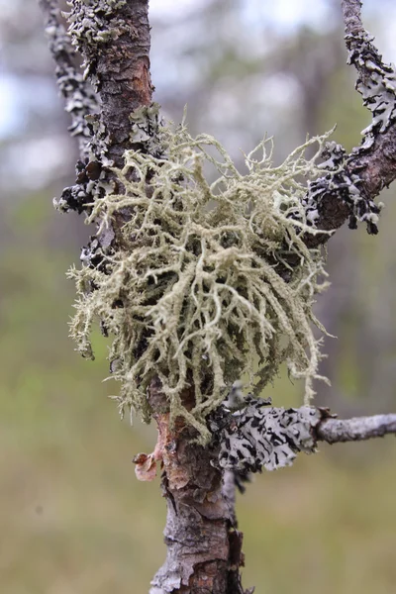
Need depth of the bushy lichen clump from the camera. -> Roughly 21.5 centimetres.
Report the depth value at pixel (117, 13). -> 23.9 centimetres from the camera.
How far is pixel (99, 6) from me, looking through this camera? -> Estimated at 23.7 centimetres.
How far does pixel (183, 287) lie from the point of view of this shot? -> It's about 21.4 centimetres away.
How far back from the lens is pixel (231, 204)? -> Approximately 22.8 centimetres.
